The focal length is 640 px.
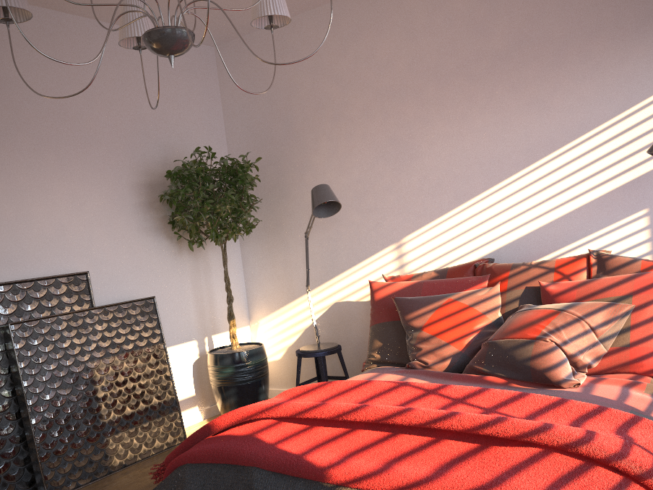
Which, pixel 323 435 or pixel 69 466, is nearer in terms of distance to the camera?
pixel 323 435

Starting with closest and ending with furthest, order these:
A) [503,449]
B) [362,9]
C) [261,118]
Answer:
[503,449]
[362,9]
[261,118]

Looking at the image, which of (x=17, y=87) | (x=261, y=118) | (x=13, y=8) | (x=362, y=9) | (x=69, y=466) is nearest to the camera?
(x=13, y=8)

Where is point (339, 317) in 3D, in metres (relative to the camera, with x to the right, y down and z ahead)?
(0.10, 0.55, 4.80)

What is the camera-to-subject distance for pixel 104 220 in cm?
431

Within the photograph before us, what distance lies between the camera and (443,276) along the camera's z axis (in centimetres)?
397

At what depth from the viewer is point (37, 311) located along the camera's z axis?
377 cm

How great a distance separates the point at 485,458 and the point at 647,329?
1328mm

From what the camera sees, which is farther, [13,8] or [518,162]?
[518,162]

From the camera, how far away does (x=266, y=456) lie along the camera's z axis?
2.32 m

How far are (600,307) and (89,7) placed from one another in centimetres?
355

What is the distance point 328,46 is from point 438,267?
1775 mm

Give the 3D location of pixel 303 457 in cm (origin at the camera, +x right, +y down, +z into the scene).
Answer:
(-8, 76, 224)

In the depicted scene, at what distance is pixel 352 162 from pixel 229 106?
129cm

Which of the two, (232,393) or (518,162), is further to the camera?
(232,393)

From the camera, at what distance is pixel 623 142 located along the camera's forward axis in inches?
141

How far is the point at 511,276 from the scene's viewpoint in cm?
366

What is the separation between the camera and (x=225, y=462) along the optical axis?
2.44m

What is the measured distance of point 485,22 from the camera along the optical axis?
398 centimetres

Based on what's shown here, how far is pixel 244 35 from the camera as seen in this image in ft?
16.8

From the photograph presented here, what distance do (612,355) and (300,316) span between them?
8.59 ft

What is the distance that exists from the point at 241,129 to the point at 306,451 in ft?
11.2

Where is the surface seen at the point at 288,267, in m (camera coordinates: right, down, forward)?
(-0.30, 0.18, 5.05)
